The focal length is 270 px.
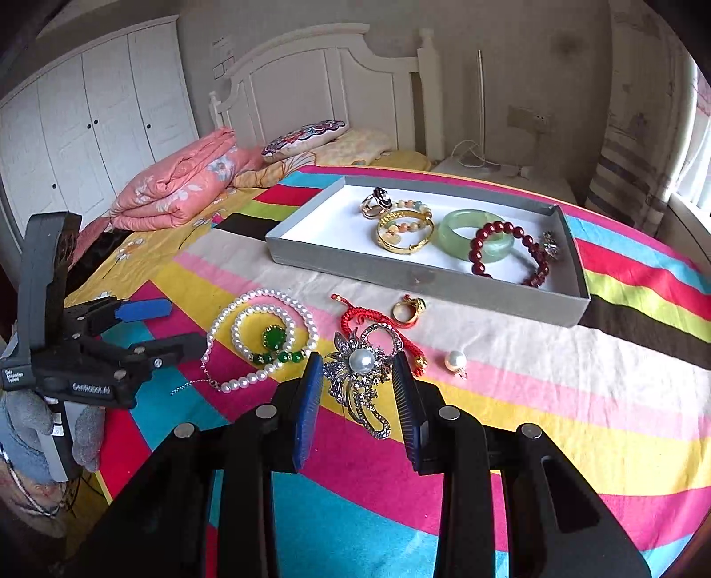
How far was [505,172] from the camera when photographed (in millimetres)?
797

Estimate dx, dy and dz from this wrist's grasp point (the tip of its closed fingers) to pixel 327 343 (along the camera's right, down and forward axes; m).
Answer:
(-0.023, -0.001, 0.066)

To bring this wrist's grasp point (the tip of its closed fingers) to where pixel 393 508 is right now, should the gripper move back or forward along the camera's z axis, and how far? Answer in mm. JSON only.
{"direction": "back", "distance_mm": 20}

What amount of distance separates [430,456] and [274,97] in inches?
64.85

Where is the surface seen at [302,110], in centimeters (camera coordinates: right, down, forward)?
(-28.3, -93.8, 116.0)

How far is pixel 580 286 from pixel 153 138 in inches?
95.79

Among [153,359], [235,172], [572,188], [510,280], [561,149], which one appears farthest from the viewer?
[235,172]

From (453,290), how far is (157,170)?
3.998 feet

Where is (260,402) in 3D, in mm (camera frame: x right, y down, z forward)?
(-65, 73, 165)

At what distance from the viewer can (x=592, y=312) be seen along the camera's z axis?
17.3cm

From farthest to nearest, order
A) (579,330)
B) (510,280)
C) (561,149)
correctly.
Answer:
(561,149) > (510,280) > (579,330)

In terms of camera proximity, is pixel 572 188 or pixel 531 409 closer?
pixel 531 409

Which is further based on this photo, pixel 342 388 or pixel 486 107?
pixel 486 107

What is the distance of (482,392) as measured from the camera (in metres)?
0.150

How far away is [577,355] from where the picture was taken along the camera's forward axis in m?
0.151

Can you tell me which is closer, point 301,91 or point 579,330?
point 579,330

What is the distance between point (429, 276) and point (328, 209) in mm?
190

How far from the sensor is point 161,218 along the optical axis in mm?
883

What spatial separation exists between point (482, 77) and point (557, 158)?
42.2cm

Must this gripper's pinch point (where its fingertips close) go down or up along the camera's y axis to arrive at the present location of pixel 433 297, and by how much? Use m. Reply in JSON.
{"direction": "up", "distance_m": 0.033}

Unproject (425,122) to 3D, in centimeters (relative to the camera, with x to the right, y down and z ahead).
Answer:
(27.2, -68.8, 92.2)

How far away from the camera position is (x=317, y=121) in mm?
1168

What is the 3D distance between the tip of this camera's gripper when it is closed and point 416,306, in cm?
8.5

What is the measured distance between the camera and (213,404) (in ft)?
0.544

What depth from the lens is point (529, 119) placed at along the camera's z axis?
0.727 meters

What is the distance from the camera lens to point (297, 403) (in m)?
0.080
